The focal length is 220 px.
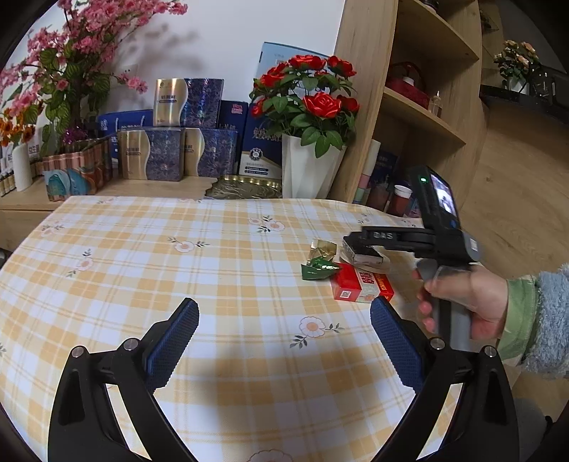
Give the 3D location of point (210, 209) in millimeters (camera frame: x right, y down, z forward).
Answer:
(-148, -56, 431)

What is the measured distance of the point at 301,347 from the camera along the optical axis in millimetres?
211

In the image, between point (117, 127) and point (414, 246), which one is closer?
point (414, 246)

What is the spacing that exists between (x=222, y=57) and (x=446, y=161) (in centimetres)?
91.8

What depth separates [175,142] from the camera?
1.800ft

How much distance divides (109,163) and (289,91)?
1.986ft

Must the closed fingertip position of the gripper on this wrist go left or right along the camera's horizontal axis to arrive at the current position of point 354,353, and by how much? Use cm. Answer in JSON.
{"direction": "right", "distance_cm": 8.1}

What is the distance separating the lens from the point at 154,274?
250 millimetres

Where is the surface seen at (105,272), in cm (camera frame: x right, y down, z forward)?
(-24.3, 5.0, 22.4)

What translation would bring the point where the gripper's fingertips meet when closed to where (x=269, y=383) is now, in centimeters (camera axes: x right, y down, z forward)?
(-1.2, 10.1, 3.9)

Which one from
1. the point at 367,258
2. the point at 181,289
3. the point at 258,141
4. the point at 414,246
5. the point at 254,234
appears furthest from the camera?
the point at 258,141

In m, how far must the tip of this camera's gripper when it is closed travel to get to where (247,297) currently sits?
0.141

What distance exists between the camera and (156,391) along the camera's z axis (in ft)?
0.432

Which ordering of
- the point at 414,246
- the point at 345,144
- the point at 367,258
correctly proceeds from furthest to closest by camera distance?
the point at 345,144, the point at 367,258, the point at 414,246

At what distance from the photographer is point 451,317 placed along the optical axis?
172 mm

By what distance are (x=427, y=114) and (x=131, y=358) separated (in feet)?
2.370

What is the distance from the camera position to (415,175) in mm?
217

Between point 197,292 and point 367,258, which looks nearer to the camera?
point 197,292

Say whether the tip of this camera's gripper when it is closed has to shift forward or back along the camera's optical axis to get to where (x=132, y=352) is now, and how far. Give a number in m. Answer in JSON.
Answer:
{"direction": "back", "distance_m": 0.072}

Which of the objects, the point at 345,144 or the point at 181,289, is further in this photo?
the point at 345,144

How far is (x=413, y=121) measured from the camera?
0.627m

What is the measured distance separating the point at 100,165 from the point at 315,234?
653 millimetres

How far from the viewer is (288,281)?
0.975 feet

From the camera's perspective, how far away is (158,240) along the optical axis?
312 mm

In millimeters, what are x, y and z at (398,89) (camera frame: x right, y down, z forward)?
(427, -541, 589)

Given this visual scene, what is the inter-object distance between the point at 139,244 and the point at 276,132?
0.381 metres

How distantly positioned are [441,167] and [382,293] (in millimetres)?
685
